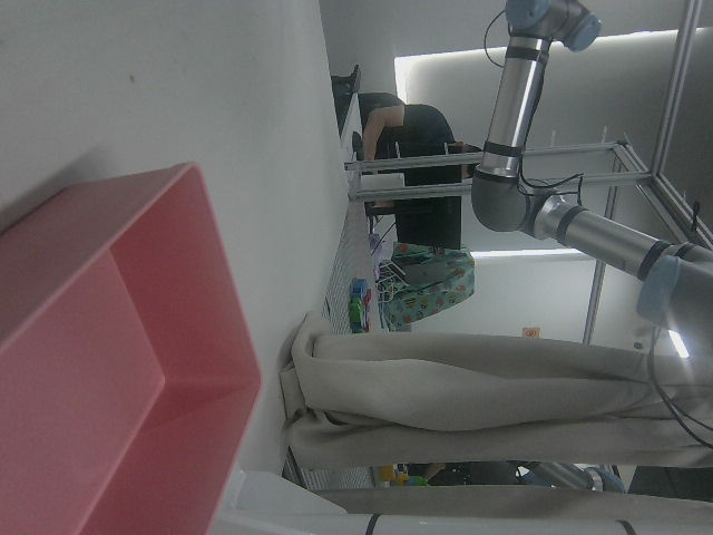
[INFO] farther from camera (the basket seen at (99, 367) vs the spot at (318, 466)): the spot at (318, 466)
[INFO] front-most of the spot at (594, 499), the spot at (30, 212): the spot at (30, 212)
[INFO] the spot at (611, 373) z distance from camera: 90.5 centimetres
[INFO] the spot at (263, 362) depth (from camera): 81.2 centimetres
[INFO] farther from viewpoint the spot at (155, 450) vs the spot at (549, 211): the spot at (549, 211)
